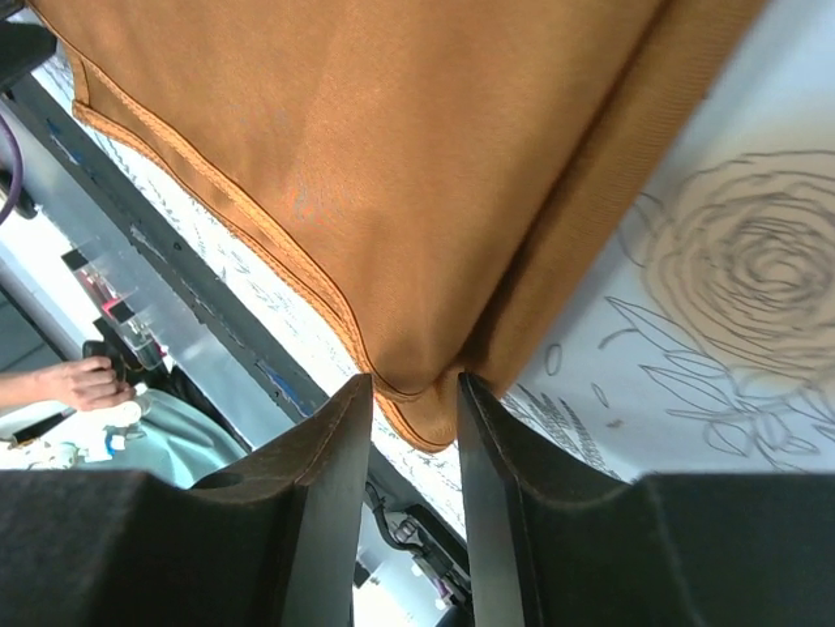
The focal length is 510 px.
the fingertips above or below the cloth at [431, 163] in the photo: below
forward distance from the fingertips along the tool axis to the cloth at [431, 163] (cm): 1.0
